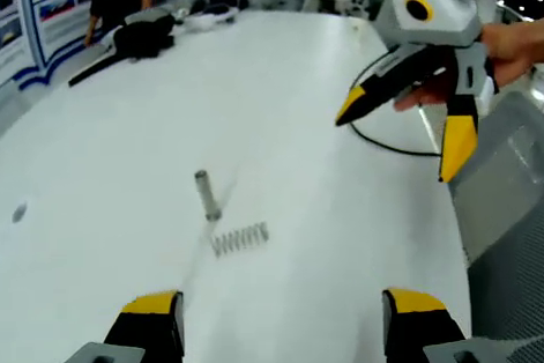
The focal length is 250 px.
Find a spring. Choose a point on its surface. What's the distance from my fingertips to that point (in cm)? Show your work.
Where the fingertips would meet: at (286, 293), depth ≈ 11.6 cm
Spring: at (247, 237), depth ≈ 21.9 cm
Ahead = object depth - fingertip depth = 21.9 - 11.6 = 10.3 cm
Right of the fingertips ≈ -3.2 cm
Down from the fingertips ≈ -0.5 cm
Straight-line distance = sqrt(ahead^2 + right^2 + down^2) = sqrt(10.3^2 + (-3.2)^2 + (-0.5)^2) = 10.8 cm
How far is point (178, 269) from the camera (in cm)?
19.3
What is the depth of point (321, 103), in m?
0.395
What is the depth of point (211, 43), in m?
0.698
